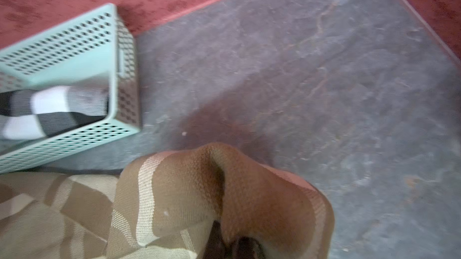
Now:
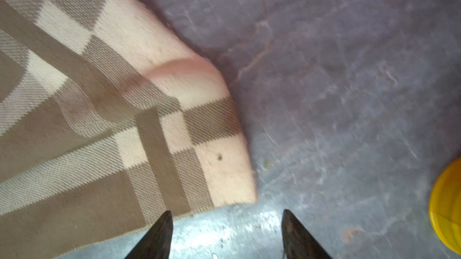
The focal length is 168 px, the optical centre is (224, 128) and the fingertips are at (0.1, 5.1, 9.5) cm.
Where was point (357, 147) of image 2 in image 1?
[397, 124]
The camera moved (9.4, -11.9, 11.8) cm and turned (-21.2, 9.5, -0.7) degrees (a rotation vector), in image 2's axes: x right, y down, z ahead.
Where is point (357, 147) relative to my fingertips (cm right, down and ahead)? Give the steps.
Same point in image 1: (397, 124)
Lens distortion: small
With the camera's turn undone = (397, 124) rotated by (21.2, -9.5, 0.7) degrees = (358, 65)
Parallax in y = 65 - 147 = -82 px
Pixels from centre = 65 - 128 = -63 px
Depth = (focal length * move down - pixels from centre * move ahead) / parallax = (168 * (-11.9) - (-63) * 11.8) / (-82) = (-1999.2 - (-743.4)) / (-82) = -1255.8 / (-82) = 15.3 cm
Right of the camera = (x - centre x) * depth / focal length = (357 - 224) * 15.3 / 168 = 12.1 cm
Down from the camera = (y - centre y) * depth / focal length = (147 - 128) * 15.3 / 168 = 1.7 cm
From the fingertips = (right, down, depth) - fingertips = (12.1, 1.7, 15.3) - (0.1, 5.1, 9.5) = (12.0, -3.4, 5.8) cm
Between the fingers? no
